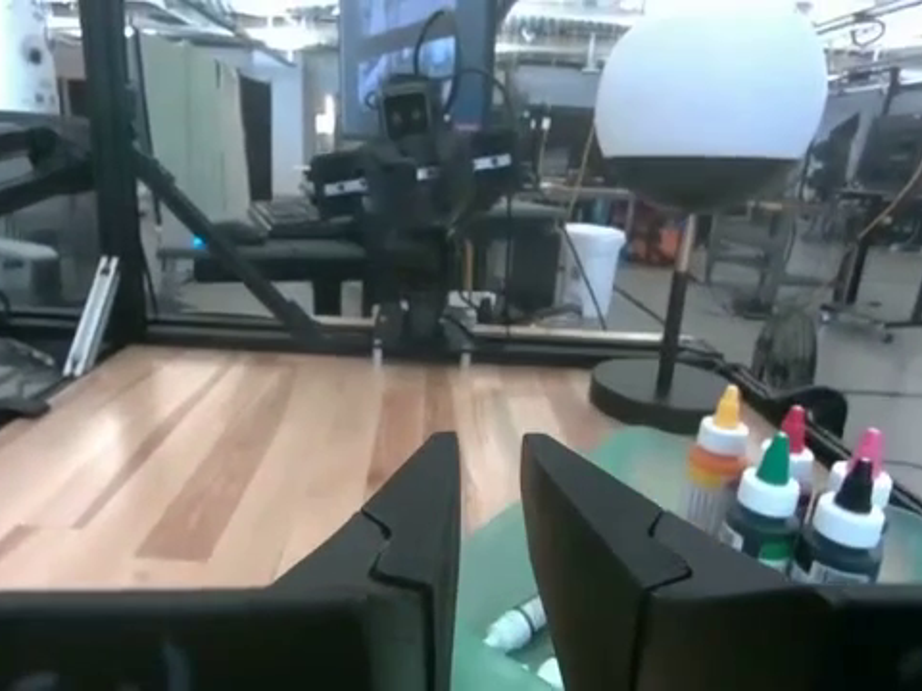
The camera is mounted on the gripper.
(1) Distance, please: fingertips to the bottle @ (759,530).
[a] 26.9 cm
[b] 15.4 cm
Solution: [a] 26.9 cm
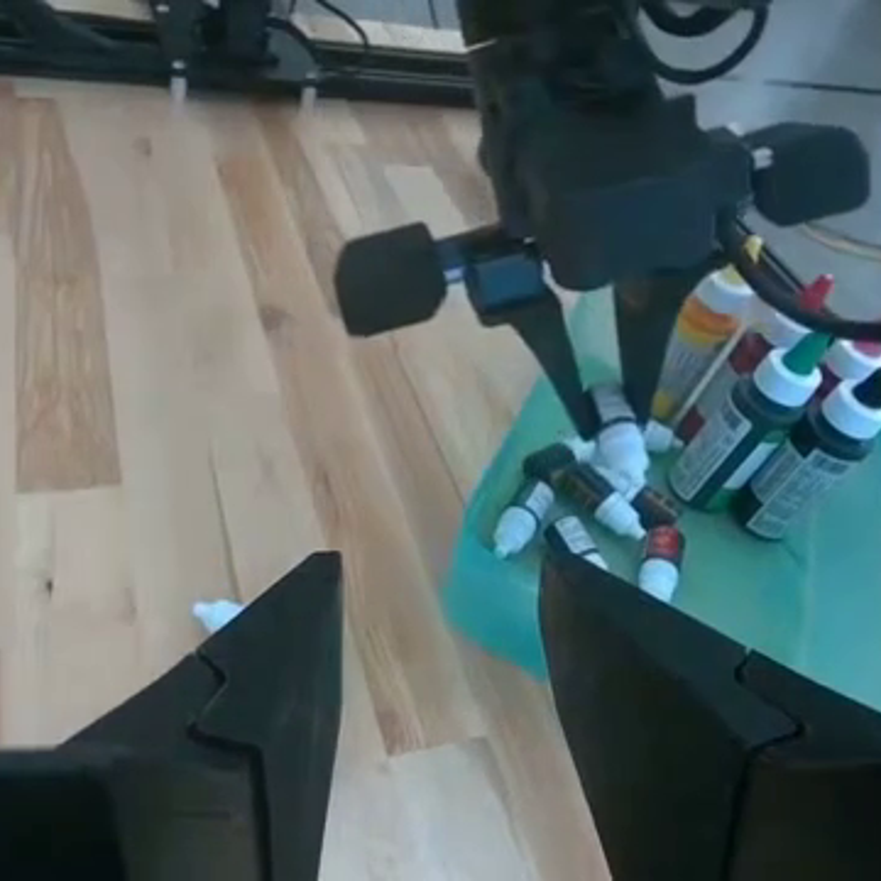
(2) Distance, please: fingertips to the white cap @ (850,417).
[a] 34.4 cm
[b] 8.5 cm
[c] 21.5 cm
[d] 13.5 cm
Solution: [a] 34.4 cm
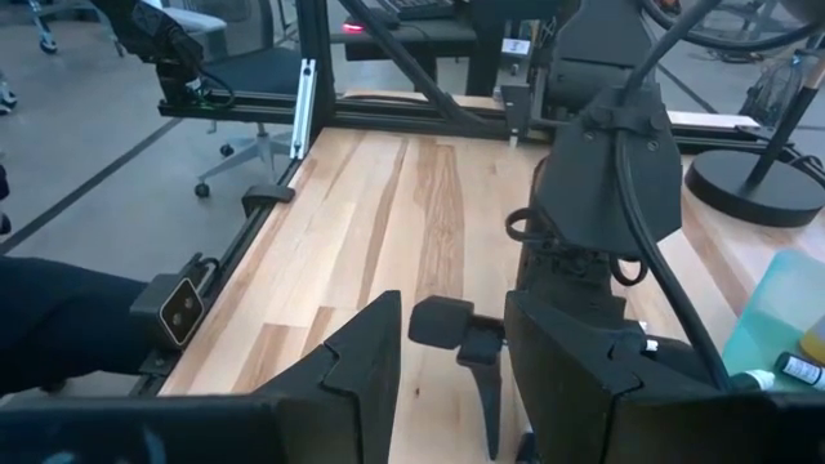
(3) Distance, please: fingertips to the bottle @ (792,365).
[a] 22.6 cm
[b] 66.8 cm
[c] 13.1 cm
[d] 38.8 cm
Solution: [d] 38.8 cm
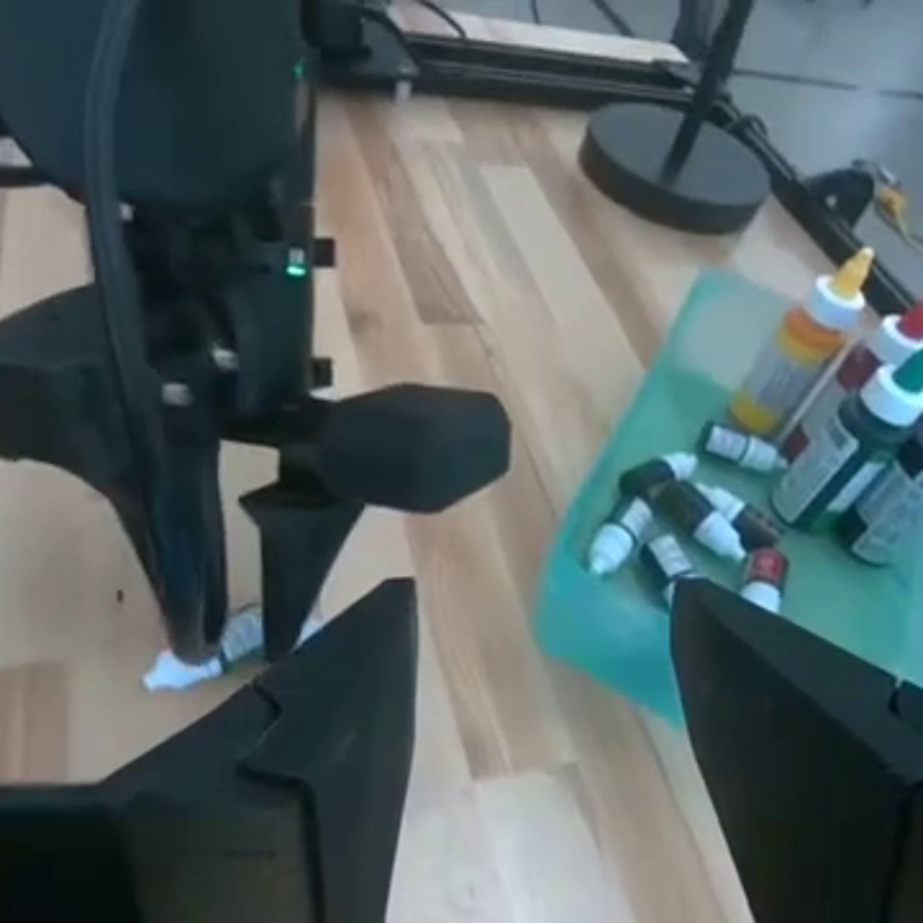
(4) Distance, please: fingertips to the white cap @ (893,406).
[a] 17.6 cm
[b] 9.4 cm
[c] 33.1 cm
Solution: [c] 33.1 cm
